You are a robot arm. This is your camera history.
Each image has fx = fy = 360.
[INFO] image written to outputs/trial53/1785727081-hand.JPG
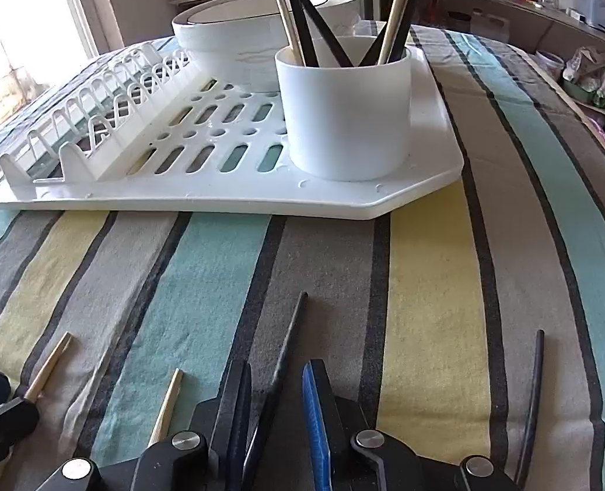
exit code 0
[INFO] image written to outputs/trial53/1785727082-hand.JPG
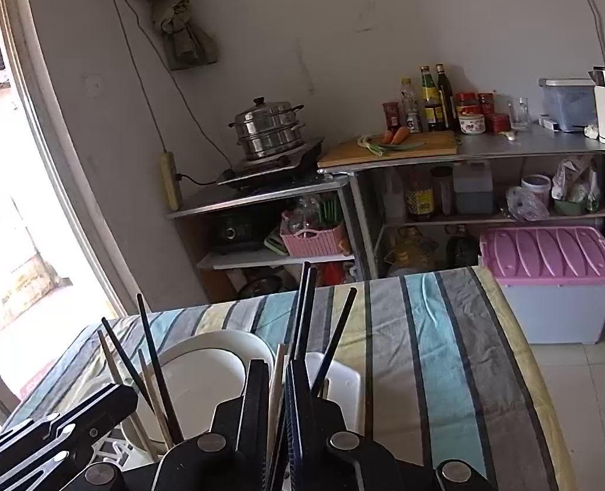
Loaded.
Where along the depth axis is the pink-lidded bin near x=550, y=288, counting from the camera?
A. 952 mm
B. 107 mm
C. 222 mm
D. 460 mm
A.
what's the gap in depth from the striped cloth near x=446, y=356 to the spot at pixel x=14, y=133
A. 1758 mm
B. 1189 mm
A.
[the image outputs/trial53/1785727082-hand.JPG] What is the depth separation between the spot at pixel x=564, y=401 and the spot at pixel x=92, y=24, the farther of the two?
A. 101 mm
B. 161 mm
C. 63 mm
B.
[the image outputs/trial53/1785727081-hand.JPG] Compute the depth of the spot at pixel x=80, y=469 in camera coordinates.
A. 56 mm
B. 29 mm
A.
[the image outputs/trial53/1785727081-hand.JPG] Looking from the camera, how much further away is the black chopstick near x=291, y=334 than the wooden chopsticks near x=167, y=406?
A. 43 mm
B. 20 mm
B.
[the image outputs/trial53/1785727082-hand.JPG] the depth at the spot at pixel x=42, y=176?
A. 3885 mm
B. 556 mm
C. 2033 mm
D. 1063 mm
D.
